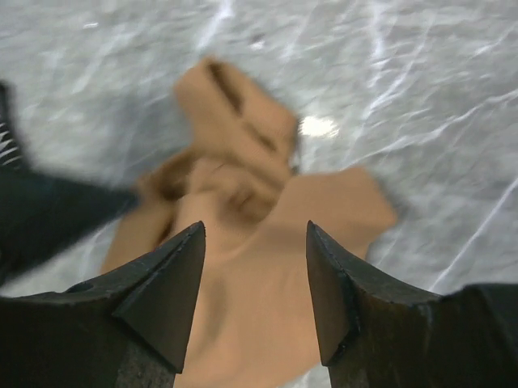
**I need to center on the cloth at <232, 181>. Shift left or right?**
Left.

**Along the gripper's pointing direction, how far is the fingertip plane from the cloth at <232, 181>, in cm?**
~7.1 cm.

